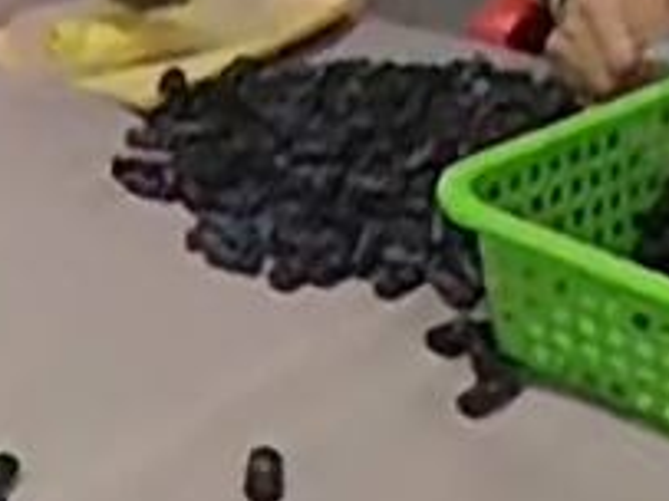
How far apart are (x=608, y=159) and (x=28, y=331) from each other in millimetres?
257

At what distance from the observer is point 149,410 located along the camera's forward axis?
0.806m

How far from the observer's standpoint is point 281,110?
105.4 cm

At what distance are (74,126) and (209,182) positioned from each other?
0.097 metres

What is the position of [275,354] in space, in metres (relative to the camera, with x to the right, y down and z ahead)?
(-0.025, 0.044, 0.850)

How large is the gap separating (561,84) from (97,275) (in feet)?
1.071

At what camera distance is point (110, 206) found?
999 mm

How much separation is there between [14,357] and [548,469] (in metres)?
0.221

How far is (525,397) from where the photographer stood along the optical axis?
0.799 meters

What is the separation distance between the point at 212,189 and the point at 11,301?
0.158m

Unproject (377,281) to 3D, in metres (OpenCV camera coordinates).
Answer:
(0.019, 0.014, 0.929)

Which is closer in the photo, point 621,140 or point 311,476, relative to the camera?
point 311,476

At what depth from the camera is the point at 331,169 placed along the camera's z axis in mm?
968

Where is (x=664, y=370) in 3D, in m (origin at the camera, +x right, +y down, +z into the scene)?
(0.126, 0.047, 0.797)

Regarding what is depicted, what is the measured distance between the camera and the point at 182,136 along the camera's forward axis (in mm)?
1037

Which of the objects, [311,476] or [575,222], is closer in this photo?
[311,476]

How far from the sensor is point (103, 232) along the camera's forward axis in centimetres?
97.1

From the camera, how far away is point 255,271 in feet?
3.045

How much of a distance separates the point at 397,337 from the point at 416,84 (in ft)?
0.608

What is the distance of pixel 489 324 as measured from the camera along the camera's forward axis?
2.845 feet
